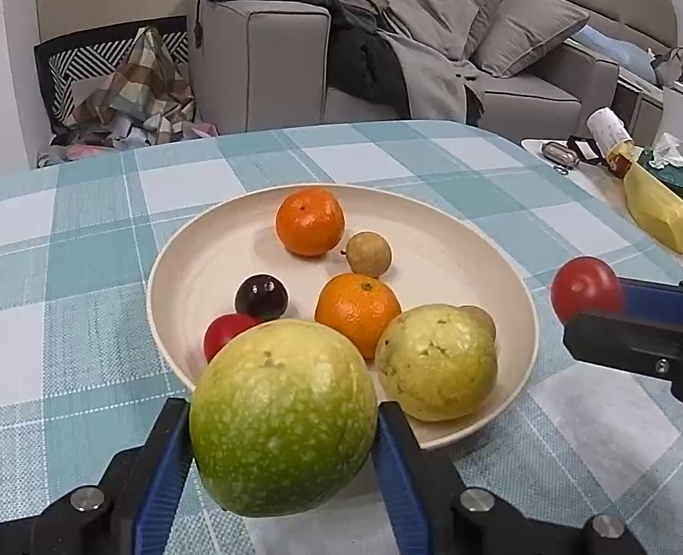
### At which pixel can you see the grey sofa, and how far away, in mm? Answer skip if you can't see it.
(266, 65), 857 mm

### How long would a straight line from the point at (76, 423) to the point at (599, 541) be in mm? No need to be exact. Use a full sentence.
Going straight from the point at (76, 423) to the point at (599, 541) covers 194 mm.

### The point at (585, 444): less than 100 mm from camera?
No

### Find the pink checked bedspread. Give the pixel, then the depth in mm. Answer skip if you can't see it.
skip

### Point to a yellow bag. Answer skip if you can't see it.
(665, 200)

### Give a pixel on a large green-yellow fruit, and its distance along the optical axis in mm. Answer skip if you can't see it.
(284, 417), 92 mm

